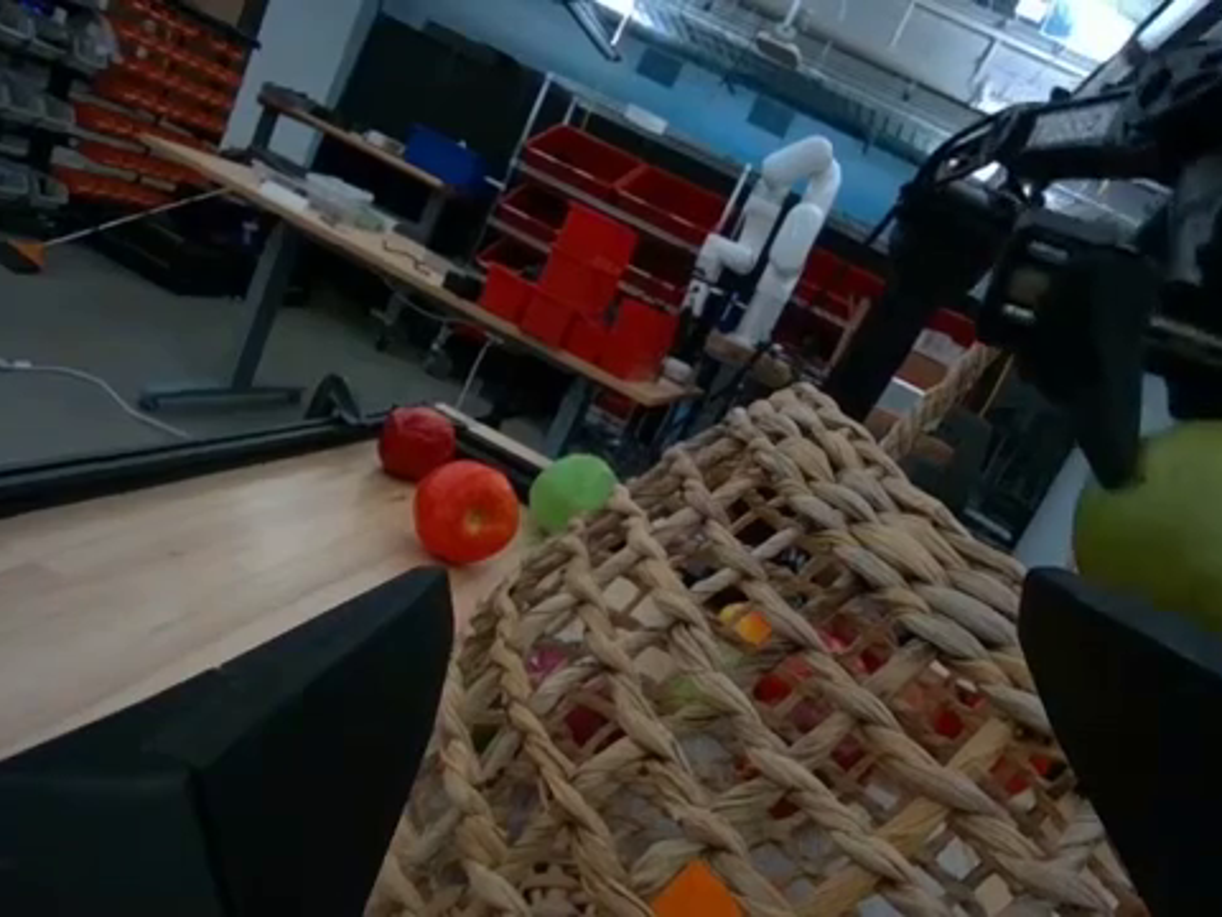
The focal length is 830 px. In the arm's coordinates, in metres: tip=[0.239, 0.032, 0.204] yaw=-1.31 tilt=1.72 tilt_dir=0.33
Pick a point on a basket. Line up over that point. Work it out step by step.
Basket: at (739, 701)
Going straight down, the gripper lands: below the image
Gap right in the image ≈ 0.022 m
Gap up in the image ≈ 0.059 m
Image right, in the arm's axes = (cos(yaw), sin(yaw)) = (cos(-1.31), sin(-1.31)) = (0.258, -0.966)
Image up, in the arm's axes = (-sin(yaw), cos(yaw)) = (0.966, 0.258)
Move = gap right × image right + gap up × image up = 0.022 × (0.258, -0.966) + 0.059 × (0.966, 0.258) = (0.063, -0.006) m
Target = tip + move = (0.239, 0.032) + (0.063, -0.006) = (0.302, 0.026) m
Length of the move = √(0.063² + (-0.006)²) = 0.063 m
Lined up already (within 0.02 m)? 0.063 ≥ 0.02, so no
